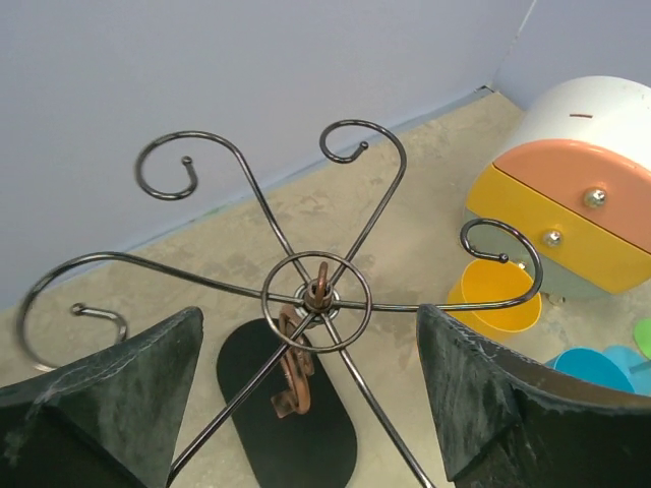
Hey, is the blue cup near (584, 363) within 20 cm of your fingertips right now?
no
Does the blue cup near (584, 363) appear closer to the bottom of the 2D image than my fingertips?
yes
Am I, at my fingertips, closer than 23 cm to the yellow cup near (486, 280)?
no
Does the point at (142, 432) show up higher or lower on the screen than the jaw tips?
lower
